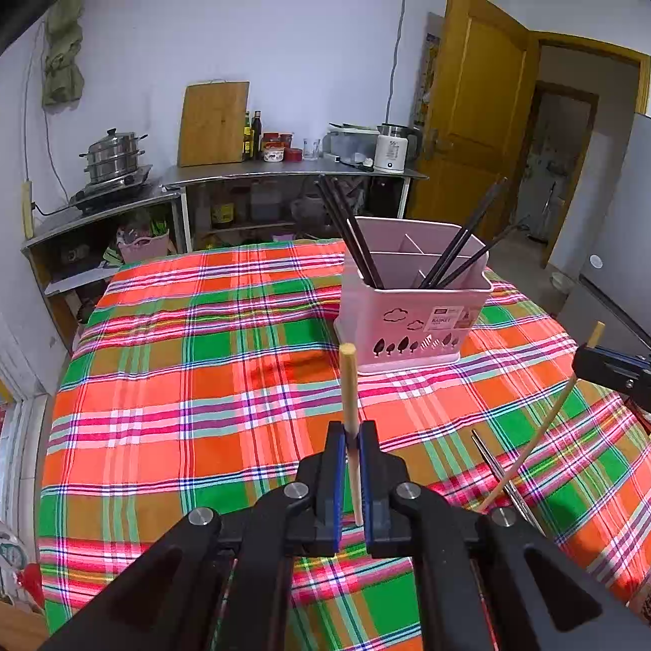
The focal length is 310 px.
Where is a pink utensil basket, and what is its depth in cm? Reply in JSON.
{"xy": [400, 326], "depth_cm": 30.3}
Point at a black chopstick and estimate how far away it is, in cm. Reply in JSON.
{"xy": [445, 261], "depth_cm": 28.0}
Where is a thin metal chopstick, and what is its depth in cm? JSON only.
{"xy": [486, 455], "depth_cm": 27.3}
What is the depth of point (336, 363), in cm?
33.9
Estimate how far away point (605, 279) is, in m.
0.870
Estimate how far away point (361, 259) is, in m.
0.237
